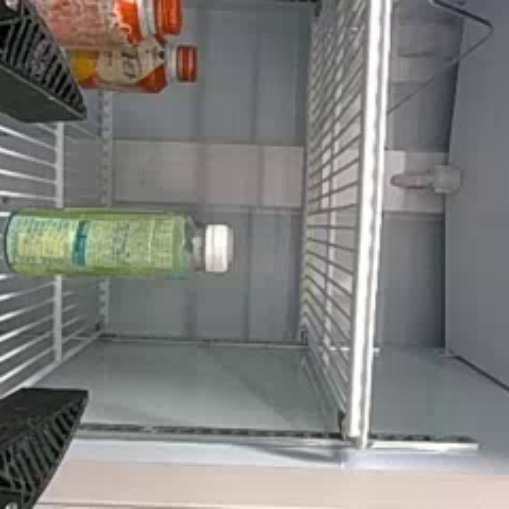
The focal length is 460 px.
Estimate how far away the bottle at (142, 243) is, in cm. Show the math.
Actual size ≈ 18.2 cm
Edges: (3, 239), (232, 246)
Size in pixels = sqrt((232 - 3)^2 + (246 - 239)^2) = 229 px
Depth = focal length * actual size / size in pixels = 460 * 18.2 / 229 = 36.6 cm
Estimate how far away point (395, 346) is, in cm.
65.2
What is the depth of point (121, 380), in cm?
46.8
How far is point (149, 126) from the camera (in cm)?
64.7
